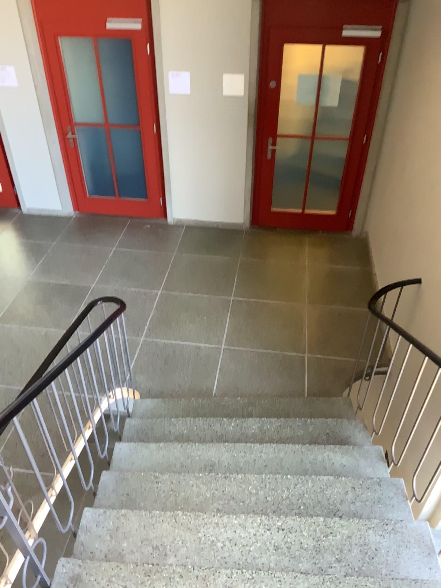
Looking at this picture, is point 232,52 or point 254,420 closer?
point 254,420

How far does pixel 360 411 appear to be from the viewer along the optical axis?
11.1 feet

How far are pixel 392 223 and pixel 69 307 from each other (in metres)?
3.08

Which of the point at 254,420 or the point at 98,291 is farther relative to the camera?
the point at 98,291

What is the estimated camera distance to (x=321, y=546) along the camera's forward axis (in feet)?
7.12

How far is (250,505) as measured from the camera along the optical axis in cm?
246

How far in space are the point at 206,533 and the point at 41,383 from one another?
1.22m

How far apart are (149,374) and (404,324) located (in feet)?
6.72

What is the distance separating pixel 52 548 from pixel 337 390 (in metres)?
2.53

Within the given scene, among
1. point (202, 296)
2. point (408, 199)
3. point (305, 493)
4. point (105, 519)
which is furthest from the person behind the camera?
point (202, 296)

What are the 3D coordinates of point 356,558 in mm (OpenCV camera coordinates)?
(591, 1172, 2117)

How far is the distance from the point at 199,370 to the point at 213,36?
3140 mm

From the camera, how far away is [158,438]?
308cm

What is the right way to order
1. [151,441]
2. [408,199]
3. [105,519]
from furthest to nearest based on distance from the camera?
[408,199] > [151,441] > [105,519]

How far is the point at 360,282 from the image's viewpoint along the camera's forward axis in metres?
4.86

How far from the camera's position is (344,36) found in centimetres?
452

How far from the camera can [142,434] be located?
10.3 feet

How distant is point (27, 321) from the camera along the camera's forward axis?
14.5ft

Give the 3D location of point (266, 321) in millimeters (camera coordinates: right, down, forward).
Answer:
(432, 312, 4496)

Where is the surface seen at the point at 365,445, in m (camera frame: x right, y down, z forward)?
(0.91, 0.98, 3.05)

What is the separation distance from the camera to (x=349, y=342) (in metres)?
4.25

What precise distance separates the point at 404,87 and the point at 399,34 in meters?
0.53

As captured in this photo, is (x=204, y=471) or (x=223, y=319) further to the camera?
(x=223, y=319)
